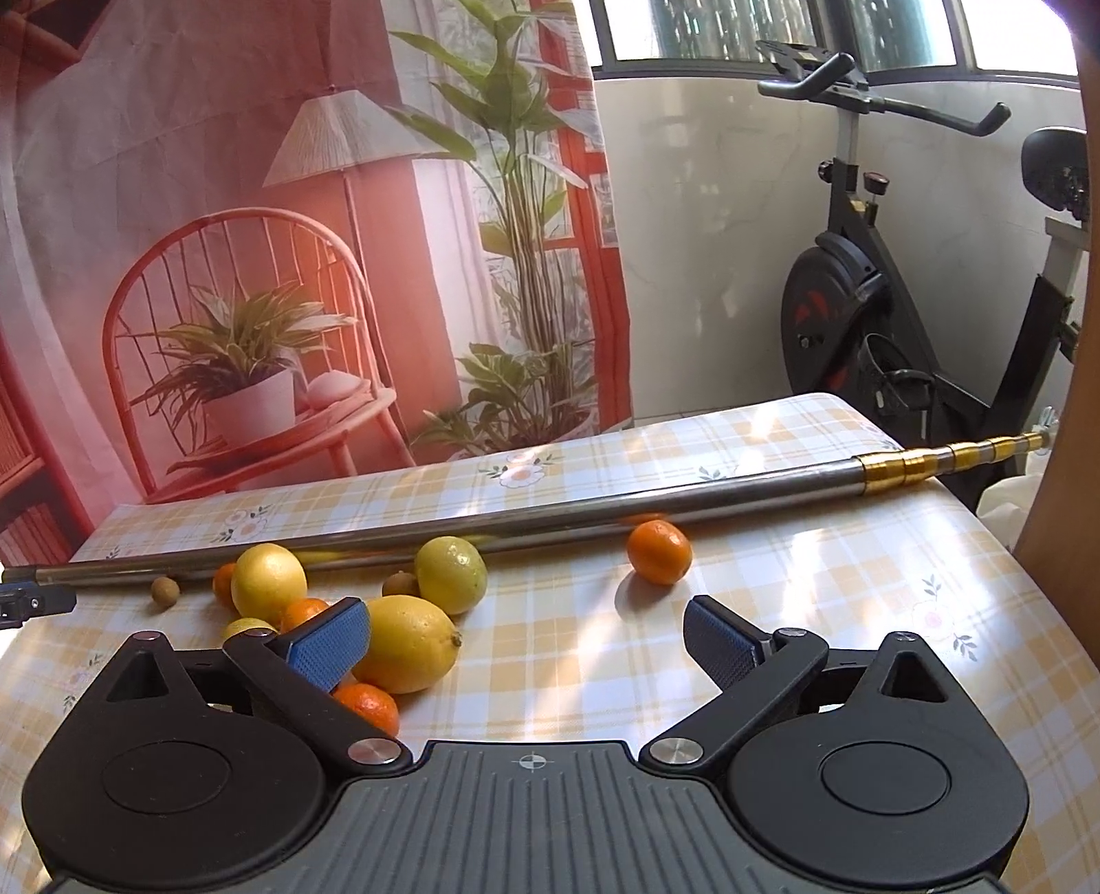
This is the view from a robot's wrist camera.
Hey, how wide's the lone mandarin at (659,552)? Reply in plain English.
A grasp on the lone mandarin at (659,552) requires a jaw opening of about 4 centimeters.

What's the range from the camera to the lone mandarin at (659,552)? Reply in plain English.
The lone mandarin at (659,552) is at a depth of 29 centimeters.

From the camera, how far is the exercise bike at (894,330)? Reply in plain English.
The distance between the lens and the exercise bike at (894,330) is 77 centimeters.

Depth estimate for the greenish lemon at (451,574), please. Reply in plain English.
The greenish lemon at (451,574) appears at a camera distance of 29 centimeters.

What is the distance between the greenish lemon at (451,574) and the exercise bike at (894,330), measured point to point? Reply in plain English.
The straight-line distance between the greenish lemon at (451,574) and the exercise bike at (894,330) is 96 centimeters.

